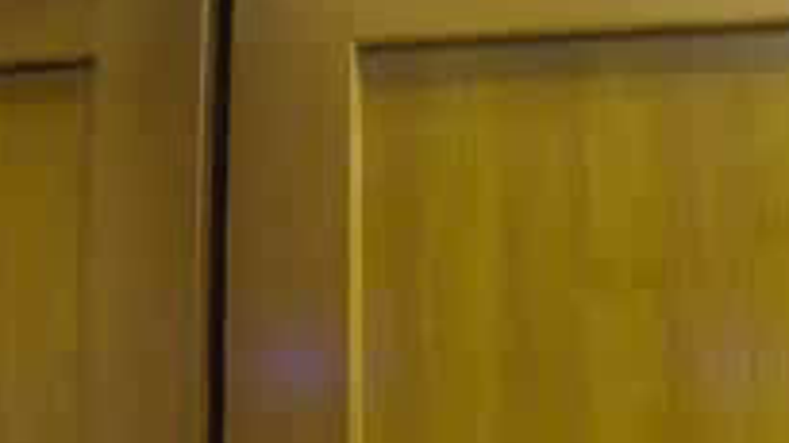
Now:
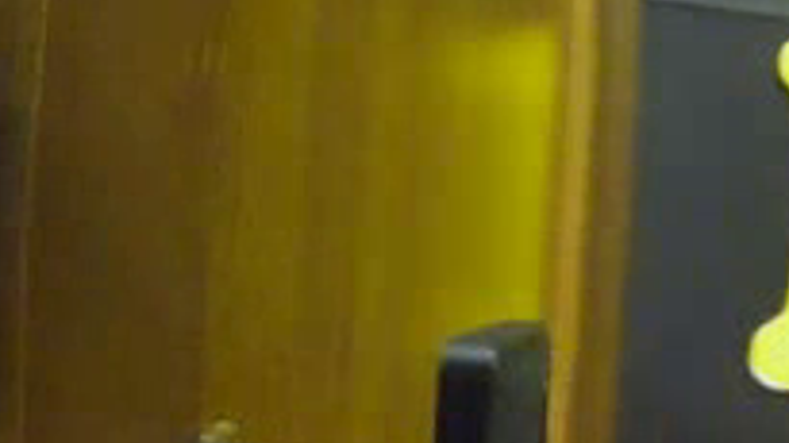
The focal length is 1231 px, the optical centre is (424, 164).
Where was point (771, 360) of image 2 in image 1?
out of view
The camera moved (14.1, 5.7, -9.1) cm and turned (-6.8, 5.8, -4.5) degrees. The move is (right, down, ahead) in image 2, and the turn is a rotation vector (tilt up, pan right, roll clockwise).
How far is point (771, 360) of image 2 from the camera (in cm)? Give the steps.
In image 1: out of view, so can't triangulate
Estimated depth ≈ 95.9 cm
